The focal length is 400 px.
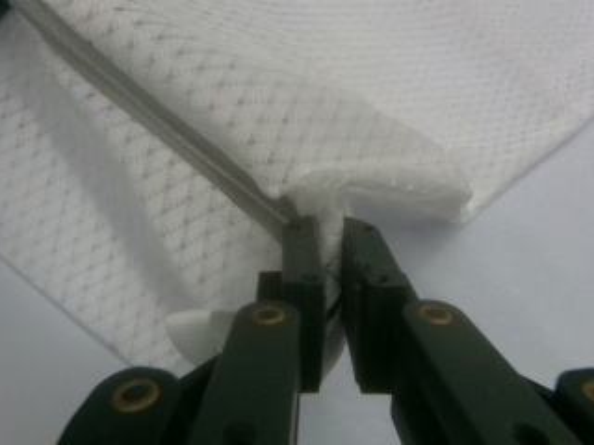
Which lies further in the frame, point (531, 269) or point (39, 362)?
point (531, 269)

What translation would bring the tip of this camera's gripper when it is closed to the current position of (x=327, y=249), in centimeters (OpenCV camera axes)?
(0.1, 0.0, -1.6)

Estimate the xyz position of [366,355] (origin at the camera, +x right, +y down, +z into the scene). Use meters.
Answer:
(0.013, 0.025, 0.077)

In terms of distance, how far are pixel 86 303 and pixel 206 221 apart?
0.045m

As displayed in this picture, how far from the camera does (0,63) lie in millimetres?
135

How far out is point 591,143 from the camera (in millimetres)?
222

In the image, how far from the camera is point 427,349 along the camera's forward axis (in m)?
0.062

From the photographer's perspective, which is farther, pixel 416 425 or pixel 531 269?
pixel 531 269

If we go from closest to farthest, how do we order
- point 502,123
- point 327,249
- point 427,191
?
point 327,249, point 427,191, point 502,123

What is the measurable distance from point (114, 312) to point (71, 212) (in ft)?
0.119

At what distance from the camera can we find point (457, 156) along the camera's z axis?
0.199 meters

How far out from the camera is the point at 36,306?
13.6cm

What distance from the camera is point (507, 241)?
19.4 centimetres

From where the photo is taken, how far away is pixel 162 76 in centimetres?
11.1

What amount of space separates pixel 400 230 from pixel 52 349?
0.143m

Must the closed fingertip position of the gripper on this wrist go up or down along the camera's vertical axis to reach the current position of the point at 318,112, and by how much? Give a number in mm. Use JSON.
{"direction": "up", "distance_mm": 40}

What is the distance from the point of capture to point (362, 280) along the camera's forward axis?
78mm

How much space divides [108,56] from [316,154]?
0.229 ft

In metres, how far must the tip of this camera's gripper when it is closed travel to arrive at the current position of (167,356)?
0.053

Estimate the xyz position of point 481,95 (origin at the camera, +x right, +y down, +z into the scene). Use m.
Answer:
(0.099, -0.068, 0.217)

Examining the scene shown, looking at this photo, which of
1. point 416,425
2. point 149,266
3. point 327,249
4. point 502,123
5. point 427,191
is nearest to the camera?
point 416,425

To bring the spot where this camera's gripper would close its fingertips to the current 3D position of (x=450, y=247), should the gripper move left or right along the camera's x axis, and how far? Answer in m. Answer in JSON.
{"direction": "right", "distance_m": 0.063}

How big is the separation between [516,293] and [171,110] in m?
0.168

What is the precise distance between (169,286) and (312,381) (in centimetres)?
5.8

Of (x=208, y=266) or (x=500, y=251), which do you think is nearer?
(x=208, y=266)

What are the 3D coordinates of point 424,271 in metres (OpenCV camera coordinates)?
(0.056, 0.022, 0.178)

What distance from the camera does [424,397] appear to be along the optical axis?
2.44 inches
